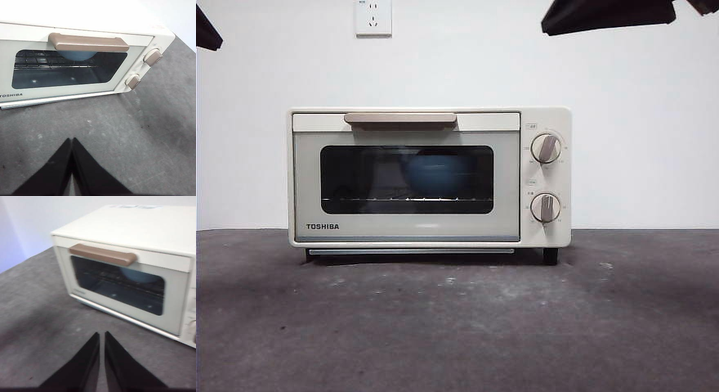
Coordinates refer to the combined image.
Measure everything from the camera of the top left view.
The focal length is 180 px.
Along the camera's viewing axis, the oven handle at (x=88, y=42) is 273 mm out.
The end effector points straight at the oven handle at (x=88, y=42) after shifting 23 mm right and 52 mm up.
